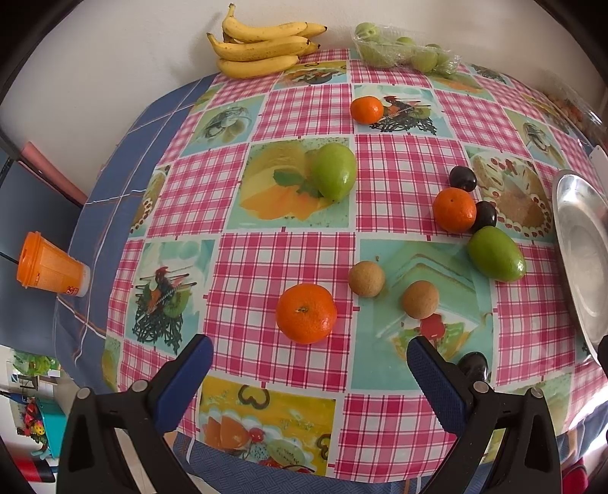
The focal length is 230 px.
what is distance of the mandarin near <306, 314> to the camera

13.8 cm.

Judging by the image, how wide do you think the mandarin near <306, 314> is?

3.9 cm.

